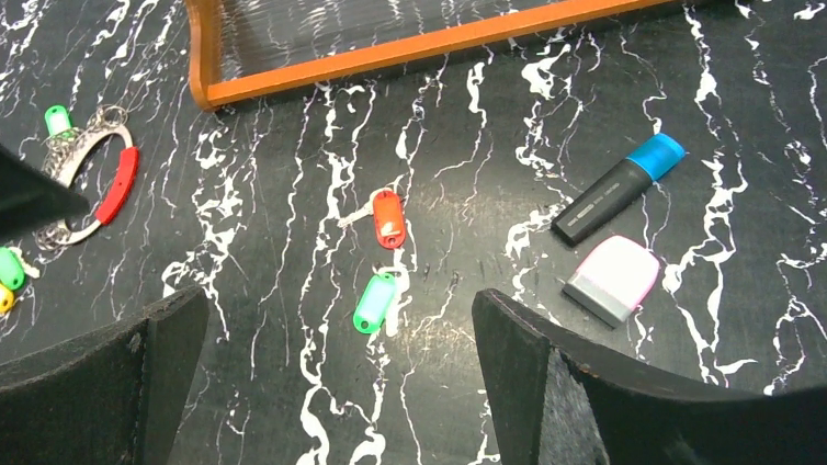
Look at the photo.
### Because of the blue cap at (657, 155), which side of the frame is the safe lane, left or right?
left

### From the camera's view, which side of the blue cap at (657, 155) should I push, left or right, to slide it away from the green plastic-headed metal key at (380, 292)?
left

